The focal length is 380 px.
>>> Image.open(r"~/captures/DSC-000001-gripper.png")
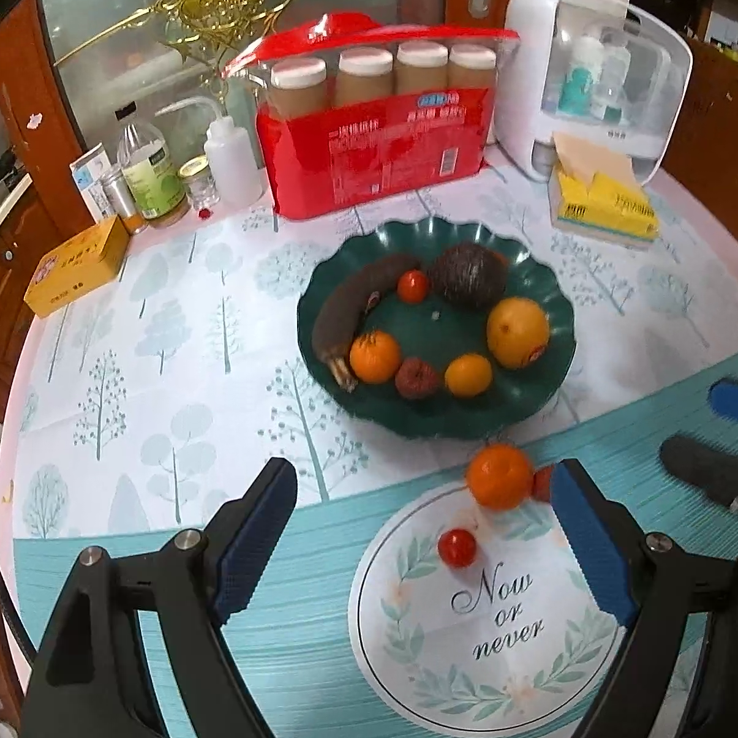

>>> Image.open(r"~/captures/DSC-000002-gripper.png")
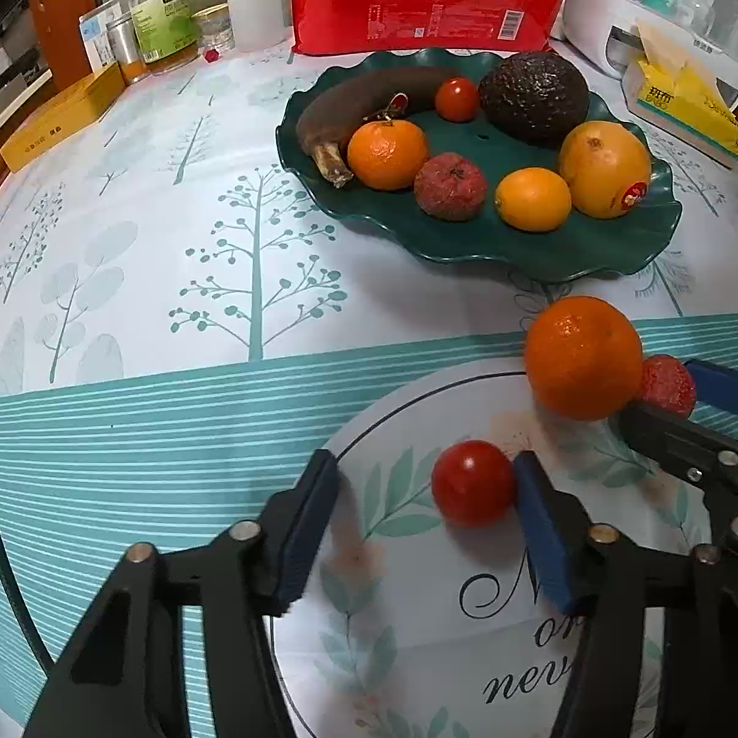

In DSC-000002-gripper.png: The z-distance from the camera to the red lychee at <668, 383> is 4.6 inches.
